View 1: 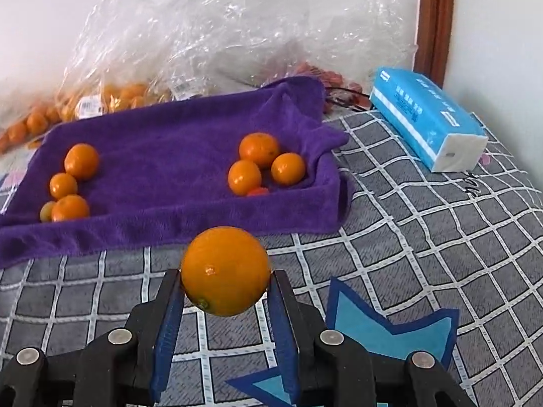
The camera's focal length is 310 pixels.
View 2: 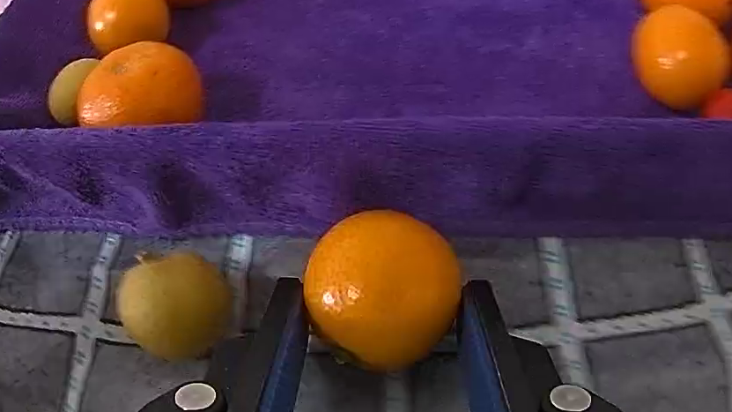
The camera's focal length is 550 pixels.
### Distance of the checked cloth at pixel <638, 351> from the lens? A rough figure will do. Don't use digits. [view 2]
twelve centimetres

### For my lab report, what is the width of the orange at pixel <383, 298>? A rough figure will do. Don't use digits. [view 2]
three centimetres

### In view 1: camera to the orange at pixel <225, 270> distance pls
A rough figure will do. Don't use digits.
ten centimetres

